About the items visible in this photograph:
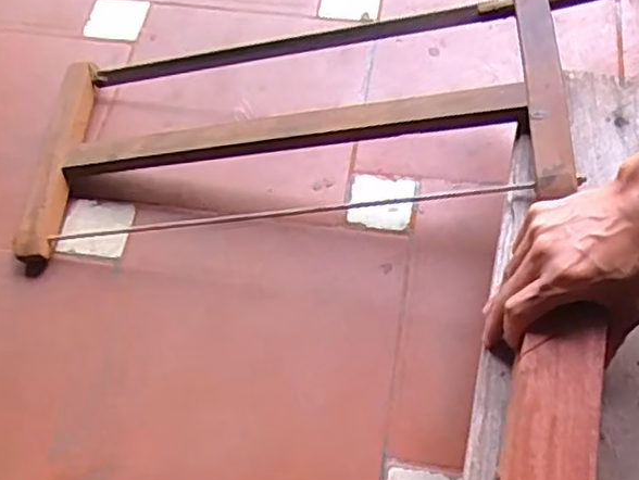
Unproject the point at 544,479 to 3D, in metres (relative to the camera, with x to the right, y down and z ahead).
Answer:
(0.143, 0.151, 0.436)

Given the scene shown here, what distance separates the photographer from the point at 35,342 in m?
0.70

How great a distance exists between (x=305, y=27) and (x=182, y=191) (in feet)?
0.87

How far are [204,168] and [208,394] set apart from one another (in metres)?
0.23

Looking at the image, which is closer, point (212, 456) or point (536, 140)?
point (536, 140)

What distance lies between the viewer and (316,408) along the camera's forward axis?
25.68 inches

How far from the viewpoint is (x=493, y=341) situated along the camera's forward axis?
0.53m

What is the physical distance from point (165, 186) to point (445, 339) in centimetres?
33.7

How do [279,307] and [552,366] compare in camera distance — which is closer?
[552,366]

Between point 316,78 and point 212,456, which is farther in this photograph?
point 316,78

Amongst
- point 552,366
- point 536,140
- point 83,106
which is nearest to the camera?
point 552,366

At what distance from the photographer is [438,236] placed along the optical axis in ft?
2.34

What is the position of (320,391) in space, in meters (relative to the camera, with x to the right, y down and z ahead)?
(0.001, 0.143, 0.659)

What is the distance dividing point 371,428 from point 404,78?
0.41m

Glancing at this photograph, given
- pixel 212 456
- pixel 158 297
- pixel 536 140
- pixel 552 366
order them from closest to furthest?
pixel 552 366
pixel 536 140
pixel 212 456
pixel 158 297

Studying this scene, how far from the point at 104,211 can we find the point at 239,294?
7.09 inches

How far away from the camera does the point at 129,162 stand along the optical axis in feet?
2.41

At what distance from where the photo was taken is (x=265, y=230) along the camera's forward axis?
730mm

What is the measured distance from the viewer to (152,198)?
2.477 feet

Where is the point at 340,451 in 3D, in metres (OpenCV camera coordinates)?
(0.020, 0.192, 0.634)

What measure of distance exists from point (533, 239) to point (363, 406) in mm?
256

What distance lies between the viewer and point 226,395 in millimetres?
658

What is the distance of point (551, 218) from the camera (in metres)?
0.48
